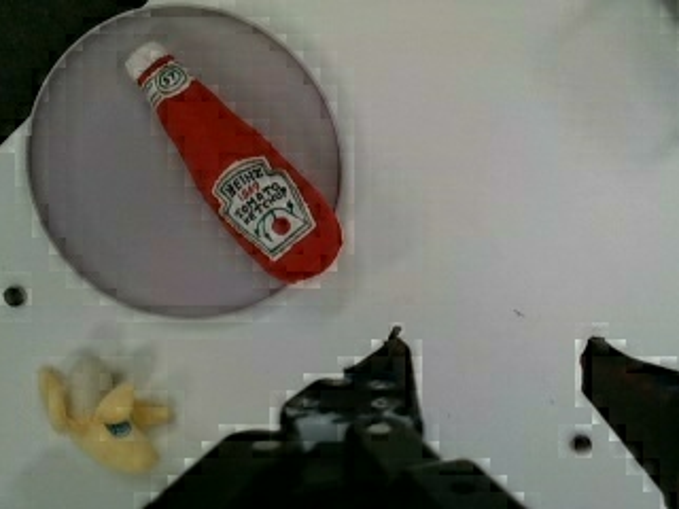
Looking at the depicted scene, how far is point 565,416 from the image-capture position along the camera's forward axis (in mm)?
511

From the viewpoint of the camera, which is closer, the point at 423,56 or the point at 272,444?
the point at 272,444

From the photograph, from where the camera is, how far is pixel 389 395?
0.127m

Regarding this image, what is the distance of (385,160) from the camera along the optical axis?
519 mm

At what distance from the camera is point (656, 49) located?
511mm

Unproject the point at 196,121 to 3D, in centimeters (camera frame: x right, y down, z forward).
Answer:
(-10.2, -9.5, 47.1)

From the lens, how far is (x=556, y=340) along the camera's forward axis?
0.515 metres

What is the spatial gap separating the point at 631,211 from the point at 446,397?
0.211 metres

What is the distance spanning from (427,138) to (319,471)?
439 millimetres

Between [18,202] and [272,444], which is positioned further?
[18,202]

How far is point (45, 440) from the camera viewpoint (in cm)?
53.9

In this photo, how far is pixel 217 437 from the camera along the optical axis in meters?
0.532

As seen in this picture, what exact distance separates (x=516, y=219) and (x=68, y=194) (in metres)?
0.351

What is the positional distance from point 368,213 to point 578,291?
0.180m

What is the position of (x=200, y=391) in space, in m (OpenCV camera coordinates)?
(-0.112, 0.110, 0.535)

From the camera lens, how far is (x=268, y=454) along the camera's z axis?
0.100 metres

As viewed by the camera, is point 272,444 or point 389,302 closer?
point 272,444

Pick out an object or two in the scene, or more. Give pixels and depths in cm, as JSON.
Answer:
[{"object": "pale lilac plate", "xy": [115, 213], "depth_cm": 51.6}, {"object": "bare white table", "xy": [550, 160], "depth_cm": 52.3}, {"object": "ketchup", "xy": [242, 168], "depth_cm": 46.1}]
